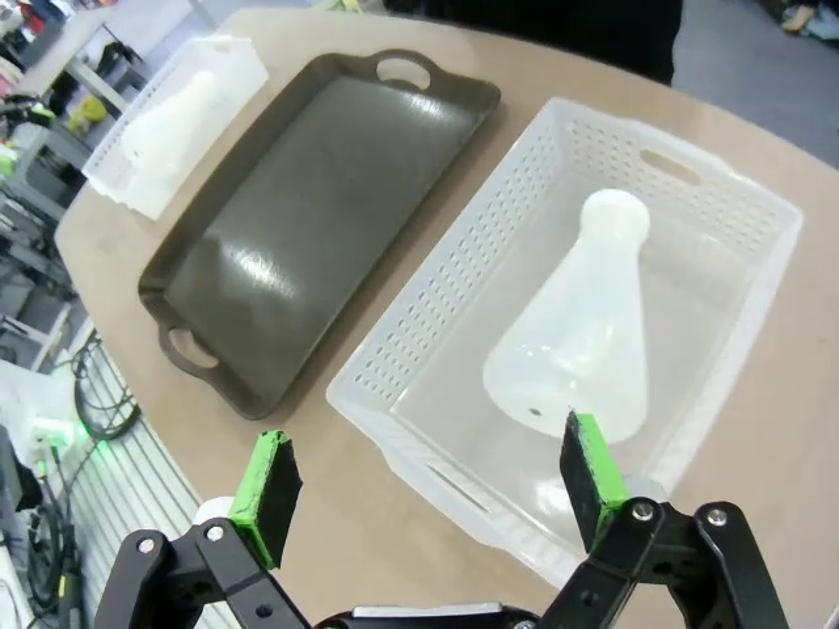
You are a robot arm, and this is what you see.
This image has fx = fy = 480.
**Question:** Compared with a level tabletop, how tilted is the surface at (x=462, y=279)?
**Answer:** 86 degrees

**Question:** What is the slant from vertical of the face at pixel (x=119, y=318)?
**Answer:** 90 degrees

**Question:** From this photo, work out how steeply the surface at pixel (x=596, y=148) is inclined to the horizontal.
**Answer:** 85 degrees

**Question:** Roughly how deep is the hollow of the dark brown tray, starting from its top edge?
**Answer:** 24 mm

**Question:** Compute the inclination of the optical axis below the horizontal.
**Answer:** 61 degrees

